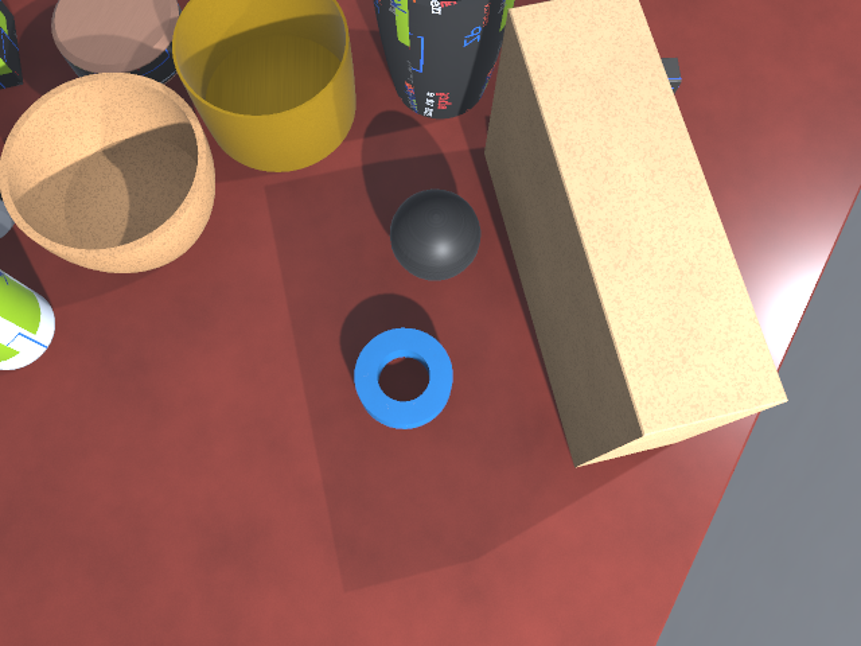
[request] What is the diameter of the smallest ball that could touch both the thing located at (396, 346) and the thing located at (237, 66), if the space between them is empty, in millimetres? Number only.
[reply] 133
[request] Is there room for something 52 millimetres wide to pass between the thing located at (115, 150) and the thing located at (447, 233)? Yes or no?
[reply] yes
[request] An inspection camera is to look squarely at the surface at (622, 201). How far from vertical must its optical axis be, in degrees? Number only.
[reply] 0
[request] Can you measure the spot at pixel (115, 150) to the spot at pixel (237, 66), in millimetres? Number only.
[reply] 101
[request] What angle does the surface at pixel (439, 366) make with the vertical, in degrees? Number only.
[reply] 90
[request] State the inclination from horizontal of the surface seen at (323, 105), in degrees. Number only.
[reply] 90
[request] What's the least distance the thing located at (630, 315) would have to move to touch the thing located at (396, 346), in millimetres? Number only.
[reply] 59
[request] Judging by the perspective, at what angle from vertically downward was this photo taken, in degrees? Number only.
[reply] 16
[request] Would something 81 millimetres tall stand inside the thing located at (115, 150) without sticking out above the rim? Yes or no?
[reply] no
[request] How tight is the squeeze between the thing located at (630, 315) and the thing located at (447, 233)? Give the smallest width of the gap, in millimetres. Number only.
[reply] 22
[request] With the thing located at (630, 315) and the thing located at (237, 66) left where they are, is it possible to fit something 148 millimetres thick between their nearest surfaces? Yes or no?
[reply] no
